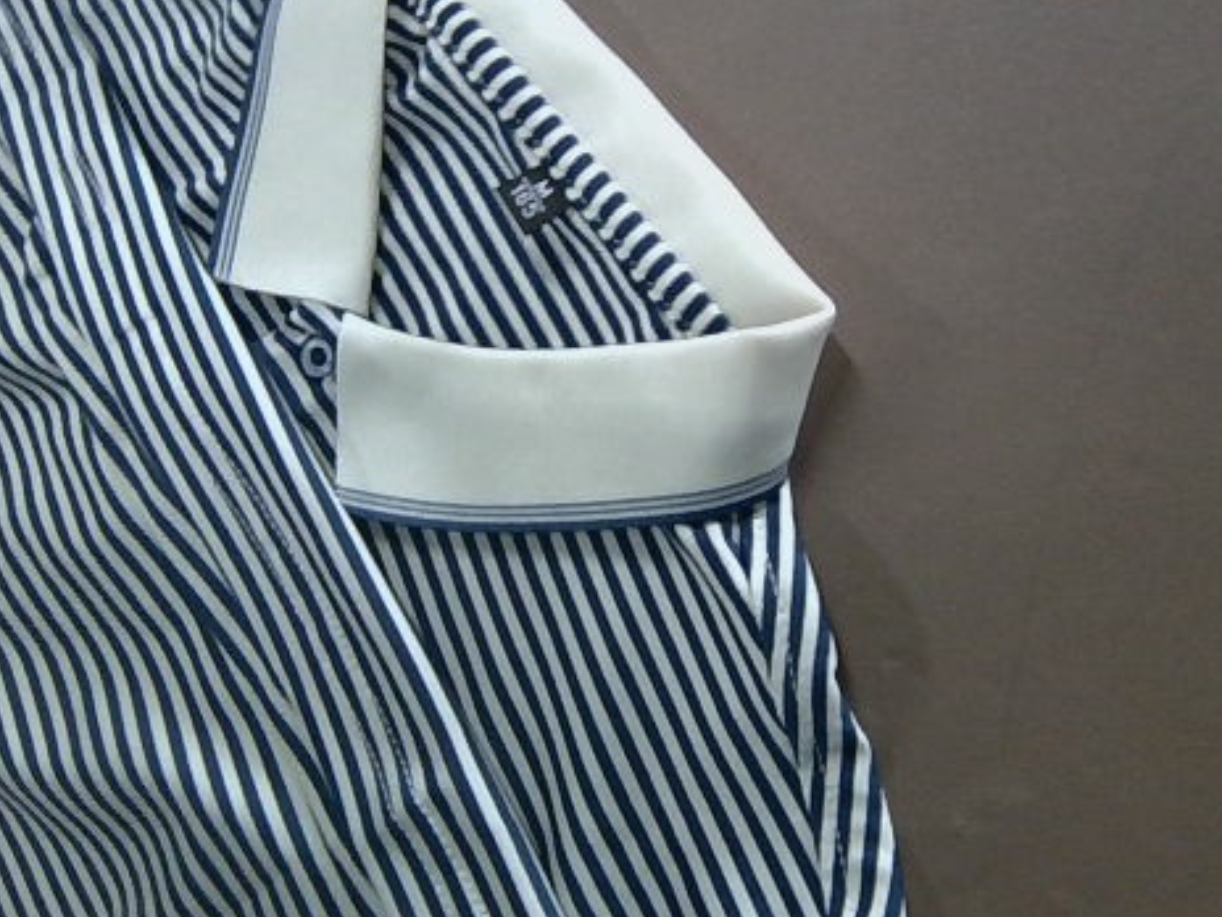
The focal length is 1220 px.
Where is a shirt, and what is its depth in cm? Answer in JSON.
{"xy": [348, 646], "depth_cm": 28.8}
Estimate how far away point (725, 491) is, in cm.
26.3
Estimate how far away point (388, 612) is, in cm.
28.3
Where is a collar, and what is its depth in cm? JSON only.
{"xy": [459, 436], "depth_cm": 28.9}
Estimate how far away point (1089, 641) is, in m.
0.249
